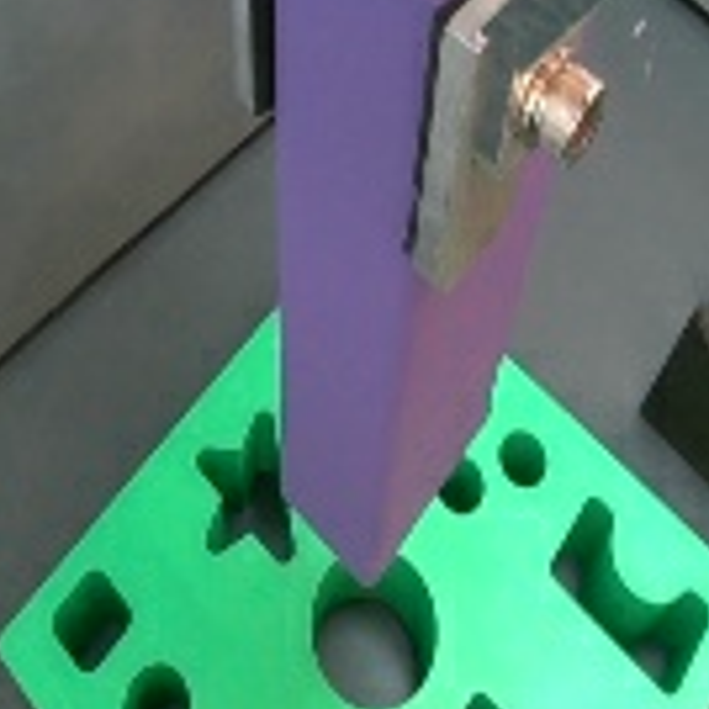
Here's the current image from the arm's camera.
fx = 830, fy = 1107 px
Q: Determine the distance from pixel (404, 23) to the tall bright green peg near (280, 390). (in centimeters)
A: I can't answer that: there isn't a tall bright green peg in the photo.
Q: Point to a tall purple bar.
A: (383, 214)
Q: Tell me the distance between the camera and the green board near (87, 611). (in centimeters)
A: 36.2 centimetres
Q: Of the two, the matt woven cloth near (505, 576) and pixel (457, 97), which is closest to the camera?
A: This photo doesn't show any matt woven cloth.
